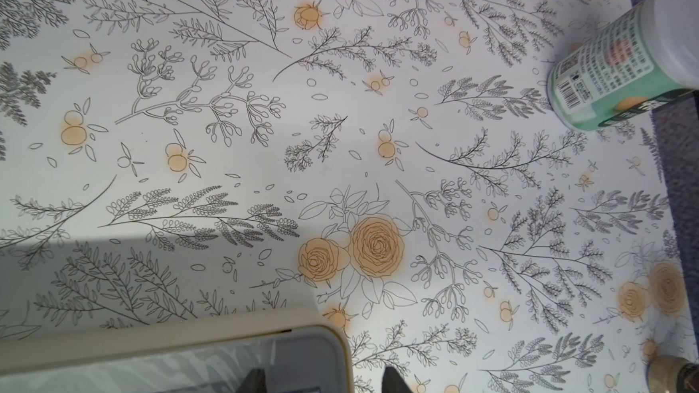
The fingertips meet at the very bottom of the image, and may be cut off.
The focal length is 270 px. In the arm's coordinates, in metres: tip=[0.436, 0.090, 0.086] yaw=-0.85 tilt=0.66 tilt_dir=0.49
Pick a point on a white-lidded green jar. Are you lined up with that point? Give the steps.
White-lidded green jar: at (633, 67)
Spot straight below the gripper: (315, 370)
Offset right in the image ≈ 0.215 m
Offset up in the image ≈ 0.168 m
Image right, in the arm's axes = (cos(yaw), sin(yaw)) = (cos(-0.85), sin(-0.85)) = (0.660, -0.751)
Image up, in the arm's axes = (-sin(yaw), cos(yaw)) = (0.751, 0.660)
Move = offset right × image right + offset up × image up = 0.215 × (0.660, -0.751) + 0.168 × (0.751, 0.660) = (0.268, -0.051) m
New position = tip + move = (0.436, 0.090) + (0.268, -0.051) = (0.704, 0.039) m
Distance to move = √(0.268² + (-0.051)²) = 0.273 m
Lined up (within 0.02 m)? 0.273 ≥ 0.02, so no
